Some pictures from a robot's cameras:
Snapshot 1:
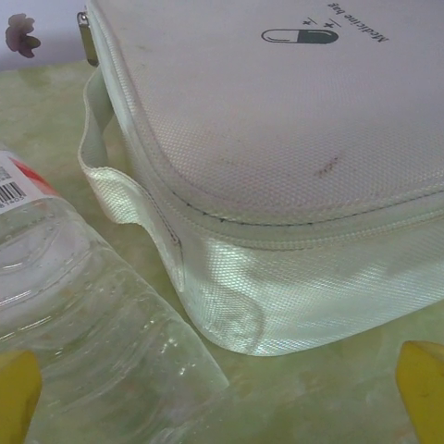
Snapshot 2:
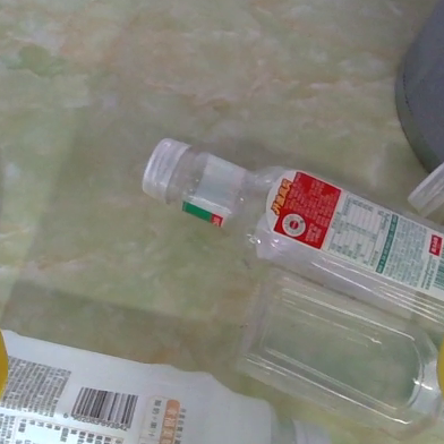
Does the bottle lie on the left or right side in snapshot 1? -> left
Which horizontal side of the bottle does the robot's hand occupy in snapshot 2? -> left
